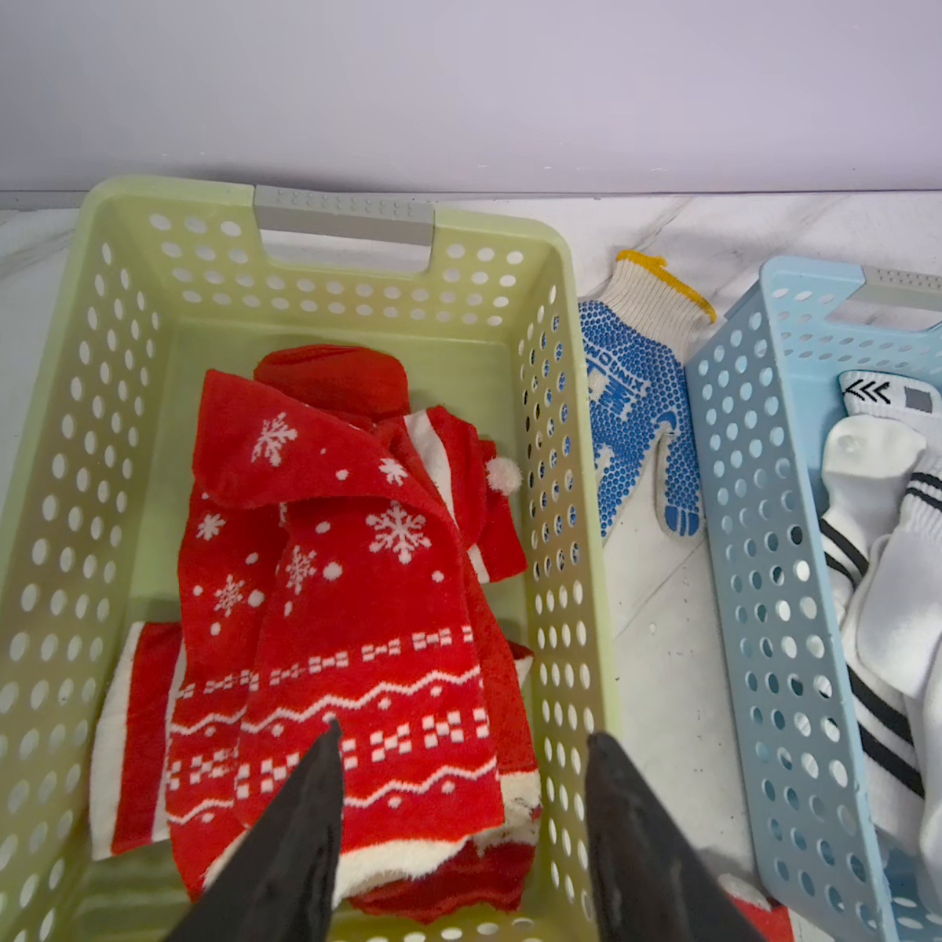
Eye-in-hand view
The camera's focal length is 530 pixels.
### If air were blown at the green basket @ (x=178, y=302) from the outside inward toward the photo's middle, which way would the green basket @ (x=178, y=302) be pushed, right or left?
Right.

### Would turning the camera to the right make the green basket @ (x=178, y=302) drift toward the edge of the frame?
Yes.

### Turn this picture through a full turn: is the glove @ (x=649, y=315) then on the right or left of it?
Right.

